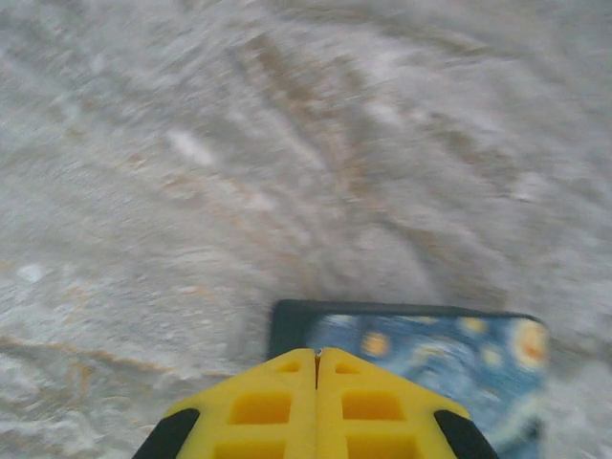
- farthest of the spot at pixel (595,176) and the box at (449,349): The spot at pixel (595,176).
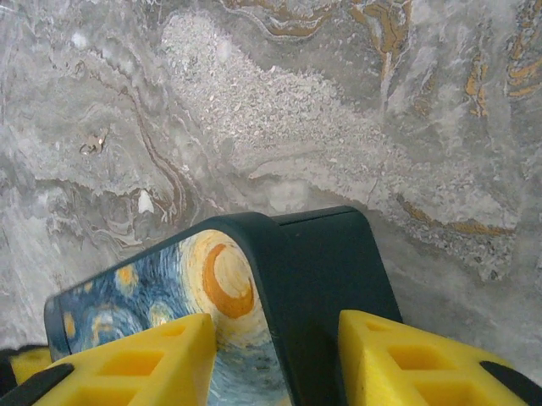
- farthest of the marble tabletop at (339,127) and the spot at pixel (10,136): The spot at pixel (10,136).
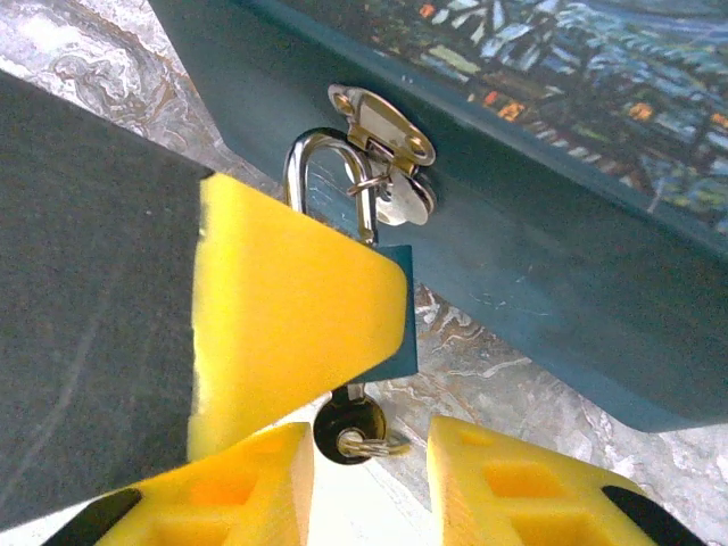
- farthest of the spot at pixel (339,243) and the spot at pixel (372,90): The spot at pixel (372,90).
